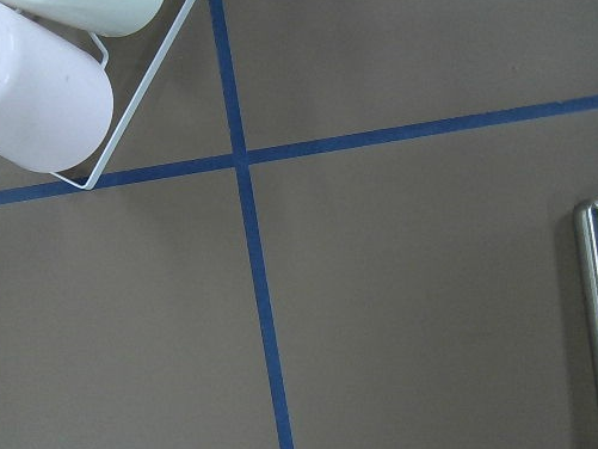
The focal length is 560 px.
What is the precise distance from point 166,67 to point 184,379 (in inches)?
8.96

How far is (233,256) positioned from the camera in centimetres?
40.2

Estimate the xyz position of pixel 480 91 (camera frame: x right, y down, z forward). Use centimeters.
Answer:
(13.1, -9.6, 41.2)

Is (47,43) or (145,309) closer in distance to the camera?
(47,43)

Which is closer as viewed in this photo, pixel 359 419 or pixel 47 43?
pixel 47 43

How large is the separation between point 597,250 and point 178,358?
30.7 centimetres

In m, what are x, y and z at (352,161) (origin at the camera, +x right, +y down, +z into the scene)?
(0.039, -0.046, 0.407)

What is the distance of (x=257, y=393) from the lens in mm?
400

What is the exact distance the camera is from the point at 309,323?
1.322 feet

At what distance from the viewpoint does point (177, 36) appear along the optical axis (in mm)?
404

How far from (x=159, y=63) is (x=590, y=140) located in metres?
0.317

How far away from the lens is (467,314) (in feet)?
1.338

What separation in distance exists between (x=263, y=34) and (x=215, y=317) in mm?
209

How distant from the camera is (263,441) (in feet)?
1.310

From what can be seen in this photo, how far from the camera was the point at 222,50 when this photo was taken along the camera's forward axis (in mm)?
405

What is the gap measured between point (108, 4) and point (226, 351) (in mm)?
241

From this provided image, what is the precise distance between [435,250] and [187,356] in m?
0.195

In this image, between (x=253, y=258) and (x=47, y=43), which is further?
(x=253, y=258)

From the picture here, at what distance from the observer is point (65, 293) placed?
39.6cm

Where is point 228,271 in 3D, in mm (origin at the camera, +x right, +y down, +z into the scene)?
(-51, 34, 401)

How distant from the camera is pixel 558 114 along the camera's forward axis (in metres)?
0.414
